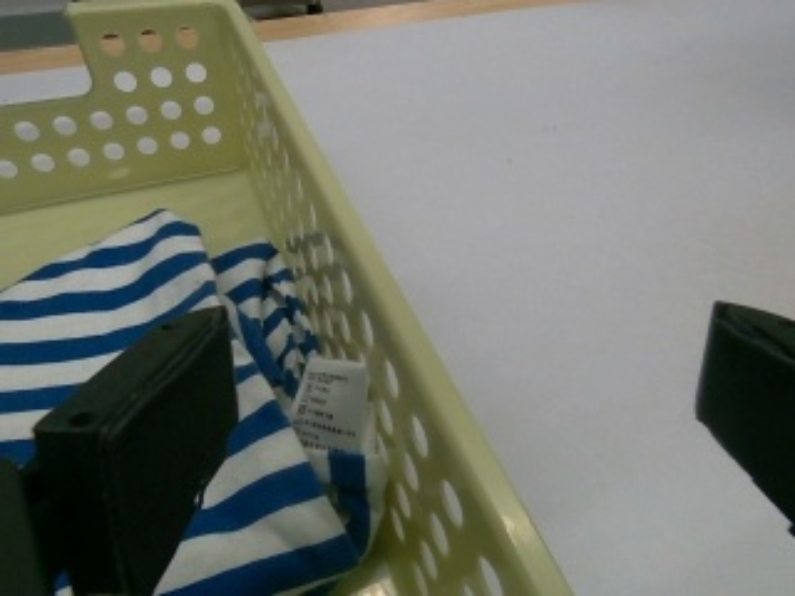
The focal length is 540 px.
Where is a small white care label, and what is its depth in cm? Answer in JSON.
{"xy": [329, 408], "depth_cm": 14.2}
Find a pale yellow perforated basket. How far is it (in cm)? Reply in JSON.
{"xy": [13, 180], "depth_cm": 24.3}
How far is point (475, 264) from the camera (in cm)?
24.4
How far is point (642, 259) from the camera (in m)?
0.25
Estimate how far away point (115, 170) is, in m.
0.26
